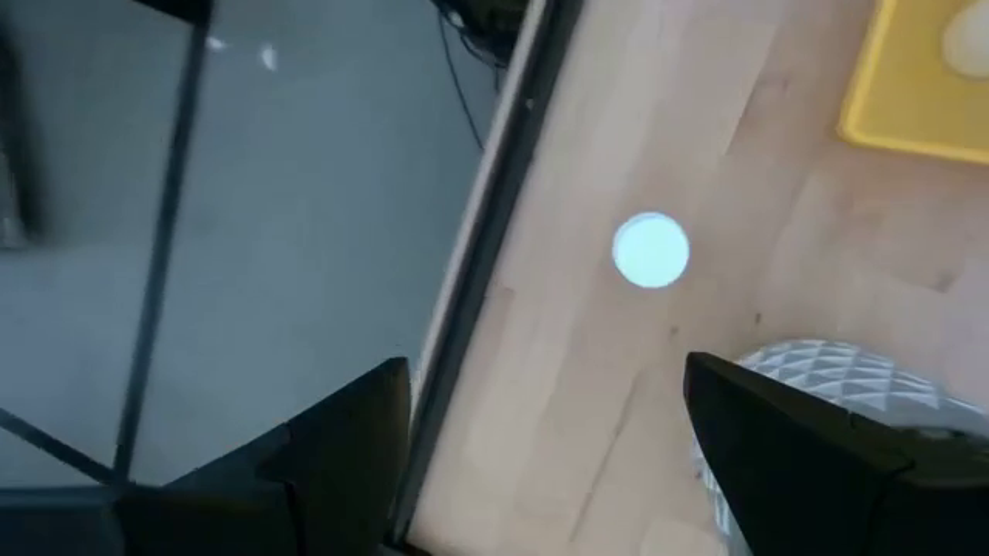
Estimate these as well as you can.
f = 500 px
Please say whether the dark rail at column 481, row 264 appears left or right of the pot at column 836, row 379 in the photo.
Answer:
left
Toward which side of the image, left or right, must the basket at column 927, row 77 move to be horizontally centred?
Answer:
left
Which way does the pot at column 836, row 379 need to move relative to the camera to reach the dark rail at column 481, row 264, farther or closer?
Answer:
farther
In the frame, which way do you look from the pot at column 836, row 379 to find the dark rail at column 481, row 264: down or up?
Answer:
up
Please state whether the pot at column 836, row 379 is down or up from the basket at column 927, row 77 in the image frame.
Answer:
down
Picture the gripper moving 10 inches forward the way it points: would its fingertips end up past the basket at column 927, row 77? Write 1 for yes and 0 for no.
Answer:
1
